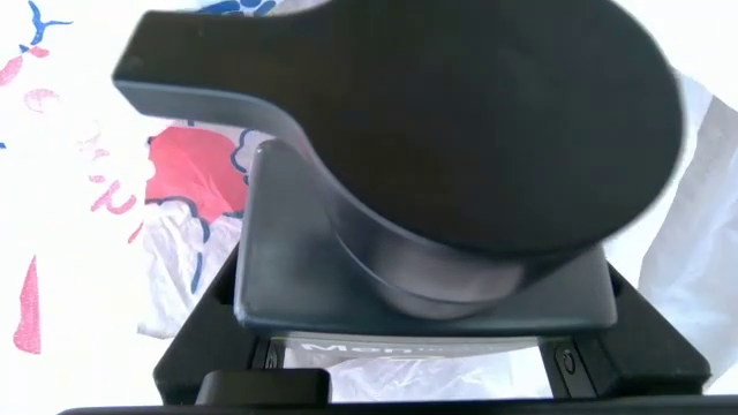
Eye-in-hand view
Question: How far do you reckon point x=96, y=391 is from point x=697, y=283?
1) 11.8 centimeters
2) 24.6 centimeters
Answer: 2

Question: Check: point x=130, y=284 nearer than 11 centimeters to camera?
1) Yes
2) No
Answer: 2

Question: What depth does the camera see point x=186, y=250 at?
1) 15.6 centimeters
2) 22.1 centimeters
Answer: 1

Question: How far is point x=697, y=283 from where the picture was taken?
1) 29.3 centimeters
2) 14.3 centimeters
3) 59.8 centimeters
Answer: 2

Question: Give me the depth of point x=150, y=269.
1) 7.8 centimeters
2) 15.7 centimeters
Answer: 2

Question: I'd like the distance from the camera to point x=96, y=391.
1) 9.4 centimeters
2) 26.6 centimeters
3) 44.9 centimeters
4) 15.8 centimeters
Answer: 4

